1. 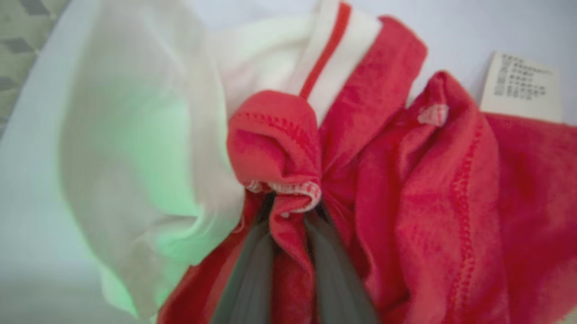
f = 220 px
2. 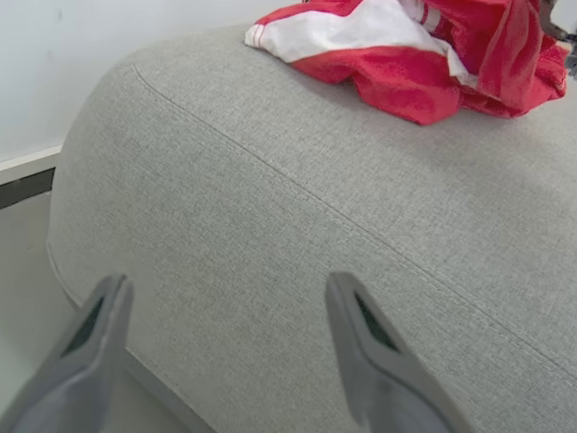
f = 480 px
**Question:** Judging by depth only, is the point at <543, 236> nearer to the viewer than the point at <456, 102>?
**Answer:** yes

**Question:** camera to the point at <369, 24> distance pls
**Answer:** 36.0 cm

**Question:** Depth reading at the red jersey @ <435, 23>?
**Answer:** 36.5 cm

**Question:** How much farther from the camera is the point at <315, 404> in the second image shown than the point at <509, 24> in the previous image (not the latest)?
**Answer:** 22.1 cm

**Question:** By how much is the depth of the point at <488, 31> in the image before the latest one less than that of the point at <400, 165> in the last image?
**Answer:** 24.1 cm

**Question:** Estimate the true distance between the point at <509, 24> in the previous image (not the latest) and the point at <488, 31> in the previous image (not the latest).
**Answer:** 1.3 cm

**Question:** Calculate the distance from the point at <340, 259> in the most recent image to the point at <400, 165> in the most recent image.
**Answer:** 8.4 cm

